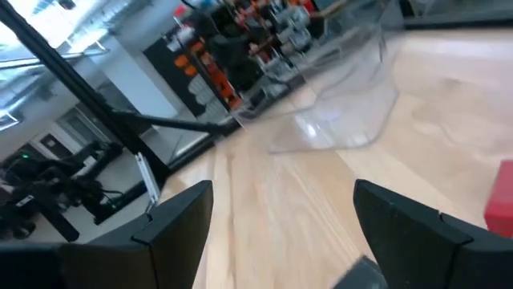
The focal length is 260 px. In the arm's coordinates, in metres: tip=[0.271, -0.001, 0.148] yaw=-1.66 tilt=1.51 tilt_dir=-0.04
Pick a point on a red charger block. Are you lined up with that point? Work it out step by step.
Red charger block: pixel (499, 207)
Where the gripper would land, going straight down: below the picture
Gap right in the picture ≈ 0.101 m
Gap up in the picture ≈ 0.052 m
Picture right, in the arm's axes = (cos(yaw), sin(yaw)) = (cos(-1.66), sin(-1.66)) = (-0.089, -0.996)
Picture up, in the arm's axes = (-sin(yaw), cos(yaw)) = (0.996, -0.089)
Move = gap right × picture right + gap up × picture up = 0.101 × (-0.089, -0.996) + 0.052 × (0.996, -0.089) = (0.043, -0.105) m
Target = tip + move = (0.271, -0.001) + (0.043, -0.105) = (0.314, -0.106) m
Length of the move = √(0.043² + (-0.105)²) = 0.113 m
Lined up (within 0.02 m)? 0.113 ≥ 0.02, so no
